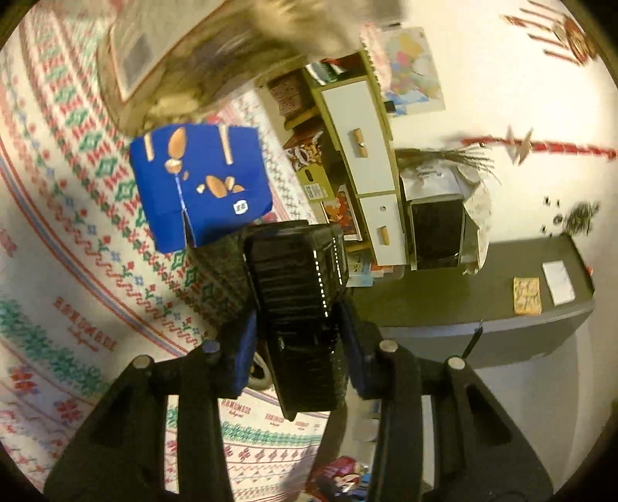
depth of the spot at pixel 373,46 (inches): 22.0
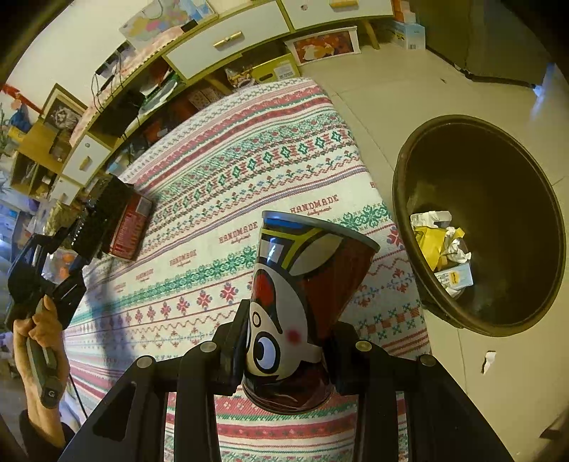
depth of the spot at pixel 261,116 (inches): 8.8
